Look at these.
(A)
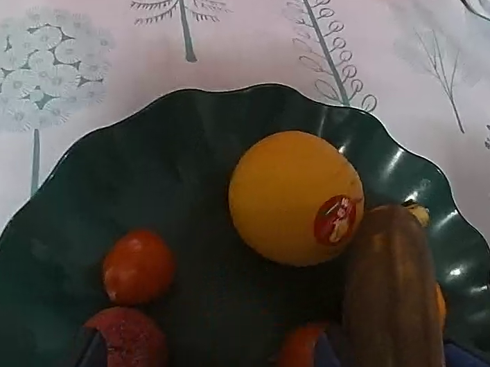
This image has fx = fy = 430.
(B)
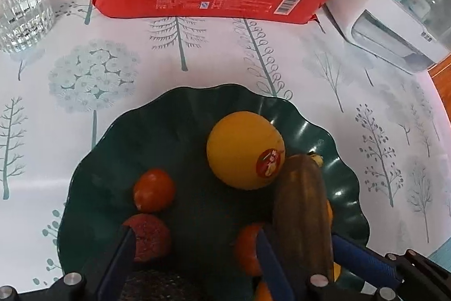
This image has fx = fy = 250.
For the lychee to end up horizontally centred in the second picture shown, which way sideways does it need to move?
right
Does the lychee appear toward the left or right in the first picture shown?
left
